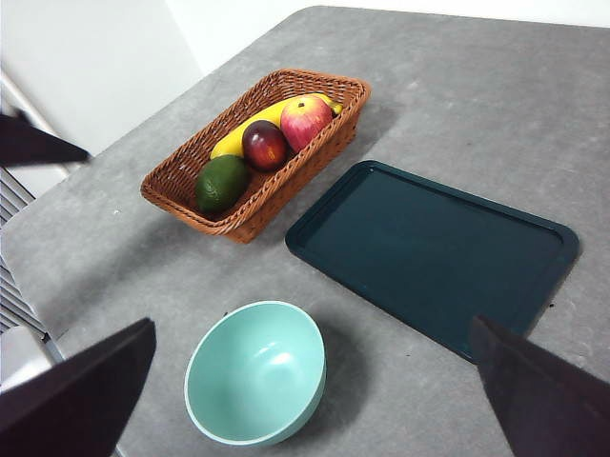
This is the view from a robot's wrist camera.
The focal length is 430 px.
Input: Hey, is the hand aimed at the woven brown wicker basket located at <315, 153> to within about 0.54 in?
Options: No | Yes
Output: No
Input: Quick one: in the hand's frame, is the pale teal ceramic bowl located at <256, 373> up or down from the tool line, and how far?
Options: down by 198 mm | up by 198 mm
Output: down by 198 mm
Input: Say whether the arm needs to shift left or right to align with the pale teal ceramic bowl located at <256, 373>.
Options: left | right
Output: left
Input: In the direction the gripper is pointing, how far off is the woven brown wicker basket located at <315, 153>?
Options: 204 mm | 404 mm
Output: 404 mm
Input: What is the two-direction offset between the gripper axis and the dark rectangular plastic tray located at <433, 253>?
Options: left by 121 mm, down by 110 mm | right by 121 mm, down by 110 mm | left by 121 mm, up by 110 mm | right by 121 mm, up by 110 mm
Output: right by 121 mm, down by 110 mm
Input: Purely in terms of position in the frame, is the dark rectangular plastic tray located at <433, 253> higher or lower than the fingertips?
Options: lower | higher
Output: higher
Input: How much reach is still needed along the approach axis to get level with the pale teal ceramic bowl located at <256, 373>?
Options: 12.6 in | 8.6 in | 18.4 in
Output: 8.6 in
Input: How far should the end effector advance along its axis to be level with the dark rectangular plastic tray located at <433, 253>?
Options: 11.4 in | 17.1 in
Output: 11.4 in
